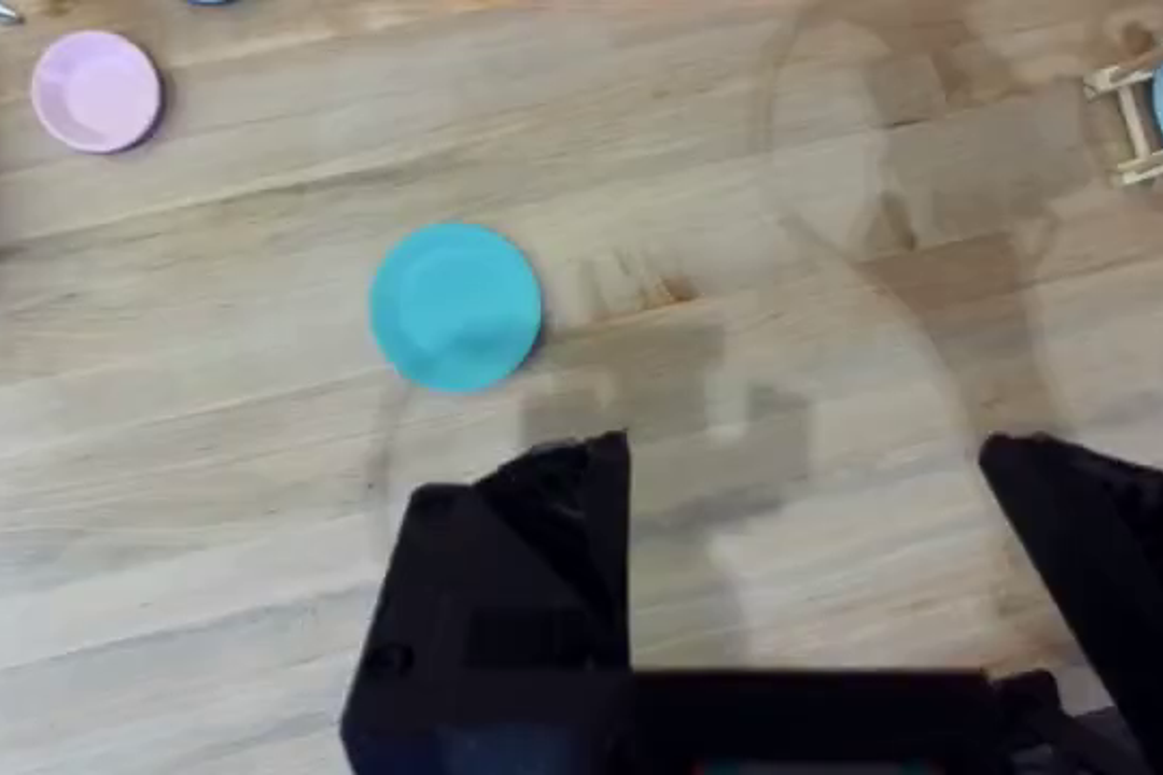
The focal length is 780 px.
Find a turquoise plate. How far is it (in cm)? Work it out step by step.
Position in the image: (455, 306)
Edge pixels: (369, 307), (541, 307)
Size in pixels = 541 - 369 = 172 px
Physical size ~ 11.7 cm
Distance = focal length * physical size / size in pixels = 780 * 11.7 / 172 = 53.1 cm
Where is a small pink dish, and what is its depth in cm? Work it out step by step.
Position in the image: (97, 91)
Edge pixels: (31, 92), (164, 92)
Size in pixels = 164 - 31 = 133 px
Physical size ~ 8.4 cm
Distance = focal length * physical size / size in pixels = 780 * 8.4 / 133 = 49.3 cm
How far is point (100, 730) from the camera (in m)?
0.528
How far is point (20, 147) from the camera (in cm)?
52.4
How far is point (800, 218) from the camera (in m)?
0.559
